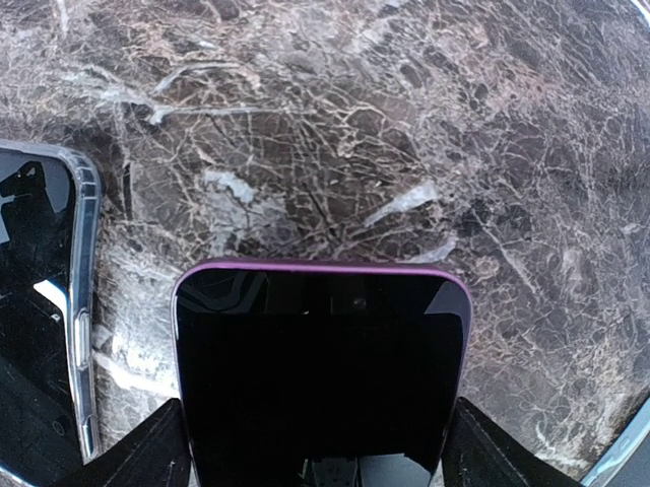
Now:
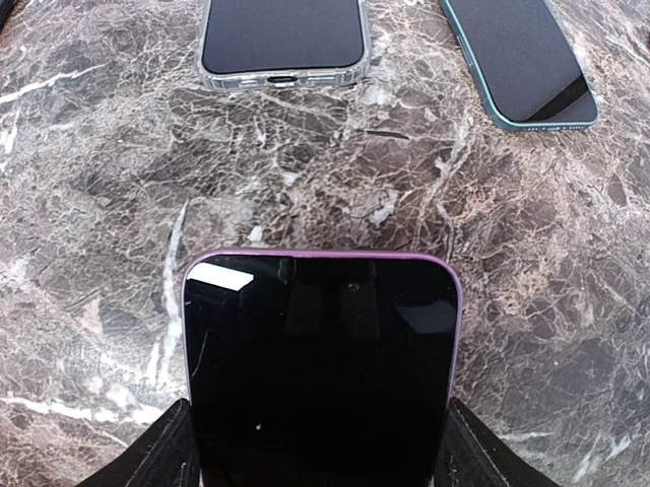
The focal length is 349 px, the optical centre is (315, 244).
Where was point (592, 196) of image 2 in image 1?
out of view
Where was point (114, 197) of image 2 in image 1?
out of view
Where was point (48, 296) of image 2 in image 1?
out of view
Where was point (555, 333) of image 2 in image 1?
out of view
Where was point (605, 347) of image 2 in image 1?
out of view
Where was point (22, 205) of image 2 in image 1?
out of view
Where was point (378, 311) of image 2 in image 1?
moved
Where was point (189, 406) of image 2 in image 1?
on the gripper
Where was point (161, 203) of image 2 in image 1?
out of view
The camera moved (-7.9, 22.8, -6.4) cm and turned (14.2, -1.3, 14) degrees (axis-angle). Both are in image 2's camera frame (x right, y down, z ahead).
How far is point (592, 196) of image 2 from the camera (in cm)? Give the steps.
Match in image 1: out of view, so can't triangulate
Depth ≈ 13.1 cm
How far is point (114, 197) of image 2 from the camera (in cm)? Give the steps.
Match in image 1: out of view, so can't triangulate
Depth ≈ 13.0 cm
